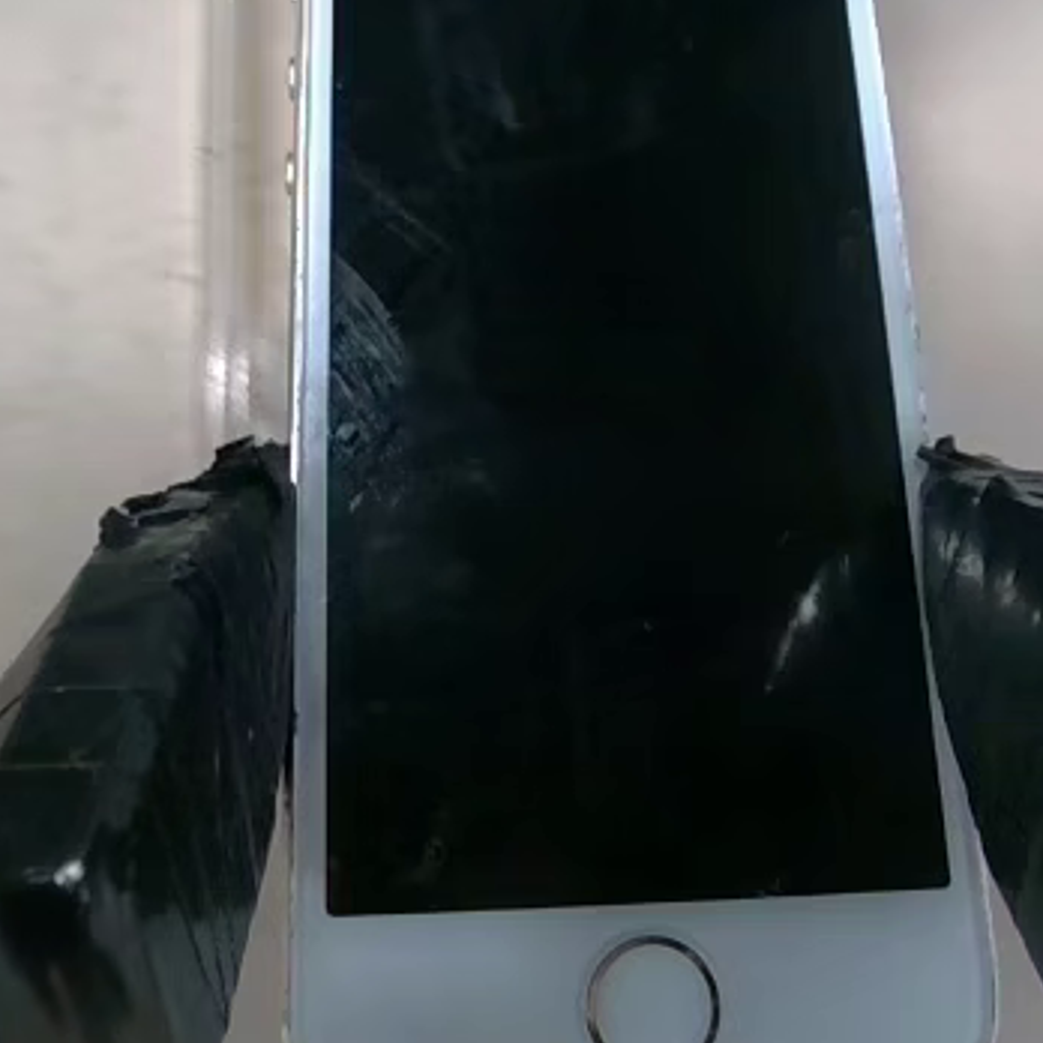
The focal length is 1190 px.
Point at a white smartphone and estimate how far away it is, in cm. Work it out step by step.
Pixel: (603, 472)
Opposite edges: (295, 464), (915, 464)
Size in the image = 915 - 295 = 620 px
Real size: about 5.3 cm
Distance = focal length * real size / size in the image = 1190 * 5.3 / 620 = 10.2 cm
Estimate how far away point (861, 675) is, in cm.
9.6
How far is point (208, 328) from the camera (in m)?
0.11
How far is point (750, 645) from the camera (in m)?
0.10
